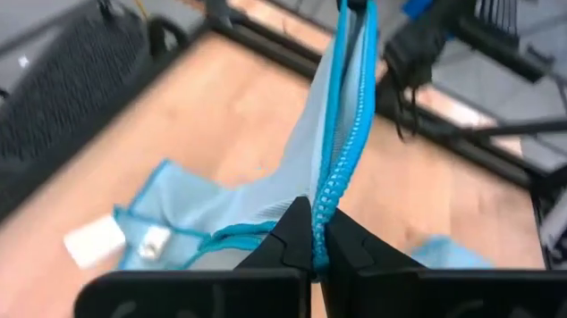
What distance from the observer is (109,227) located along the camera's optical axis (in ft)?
1.092

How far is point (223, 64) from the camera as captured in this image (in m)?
0.523

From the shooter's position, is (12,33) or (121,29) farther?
(12,33)

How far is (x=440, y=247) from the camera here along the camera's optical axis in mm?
420

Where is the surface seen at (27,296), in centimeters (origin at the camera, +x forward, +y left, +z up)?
(28.0, 25.0, -13.4)

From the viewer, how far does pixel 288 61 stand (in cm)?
56.3

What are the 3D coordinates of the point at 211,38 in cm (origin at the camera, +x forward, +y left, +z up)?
(54.9, 13.7, 22.8)

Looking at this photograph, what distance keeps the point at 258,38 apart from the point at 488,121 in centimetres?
55.8

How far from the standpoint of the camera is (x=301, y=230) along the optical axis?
0.077 meters

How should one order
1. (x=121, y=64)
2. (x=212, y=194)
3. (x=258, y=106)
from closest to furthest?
(x=212, y=194) → (x=258, y=106) → (x=121, y=64)

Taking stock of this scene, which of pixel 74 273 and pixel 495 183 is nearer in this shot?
pixel 74 273

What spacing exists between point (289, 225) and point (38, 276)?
342 mm

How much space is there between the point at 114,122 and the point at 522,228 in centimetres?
71.3

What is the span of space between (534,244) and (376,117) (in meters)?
0.362

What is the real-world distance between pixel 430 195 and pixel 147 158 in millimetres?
461

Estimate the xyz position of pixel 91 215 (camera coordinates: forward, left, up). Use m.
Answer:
(0.334, 0.223, -0.066)

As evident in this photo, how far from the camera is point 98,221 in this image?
33.3 cm

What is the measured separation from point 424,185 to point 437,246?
0.123m

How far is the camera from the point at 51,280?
0.291 meters

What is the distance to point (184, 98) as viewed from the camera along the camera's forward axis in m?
0.459

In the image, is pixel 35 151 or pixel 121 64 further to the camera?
pixel 121 64

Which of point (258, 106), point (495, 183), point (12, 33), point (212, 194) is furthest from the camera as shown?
point (12, 33)

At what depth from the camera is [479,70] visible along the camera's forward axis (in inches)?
89.24
